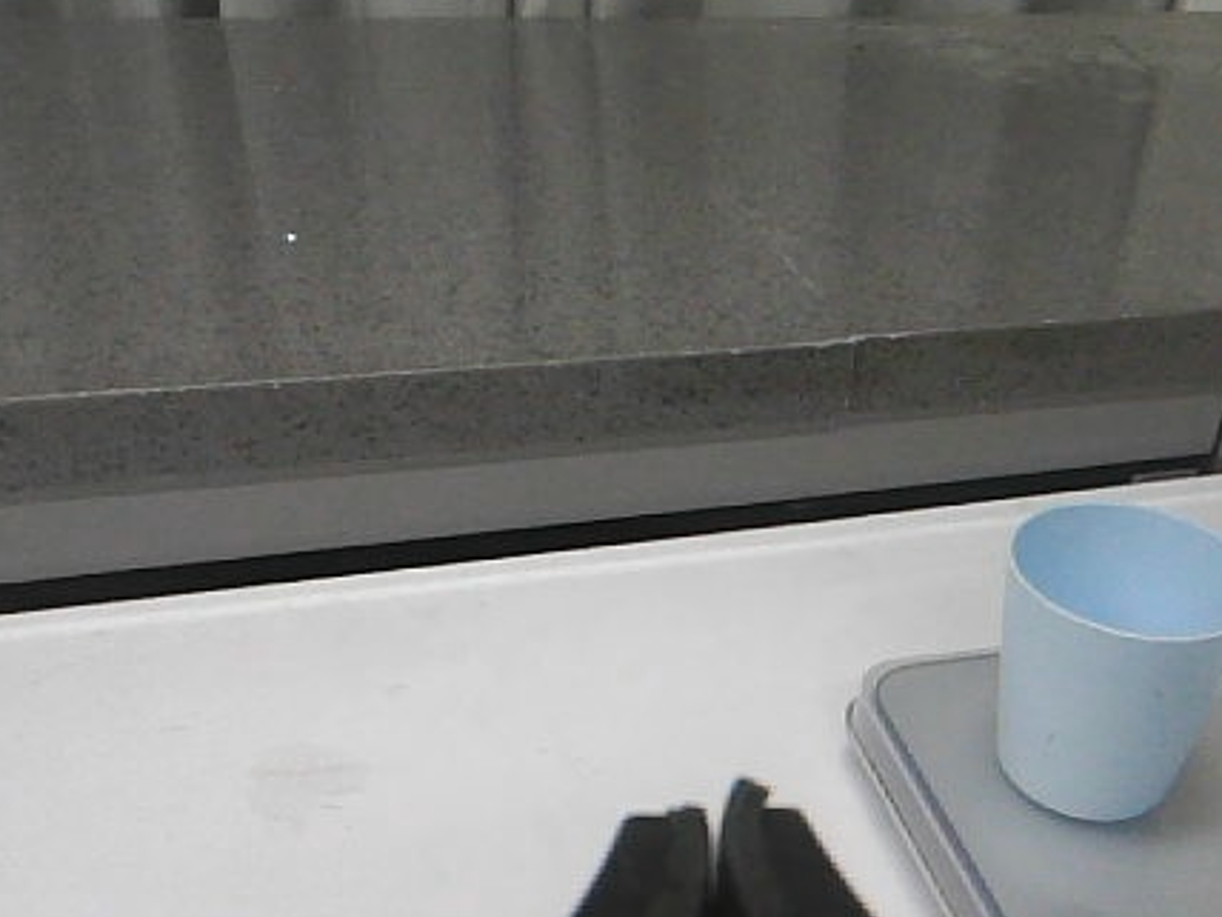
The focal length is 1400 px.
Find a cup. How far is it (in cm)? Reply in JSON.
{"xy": [1129, 601], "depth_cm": 45.6}
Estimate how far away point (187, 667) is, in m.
0.552
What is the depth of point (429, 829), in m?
0.484
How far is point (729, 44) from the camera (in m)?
1.058
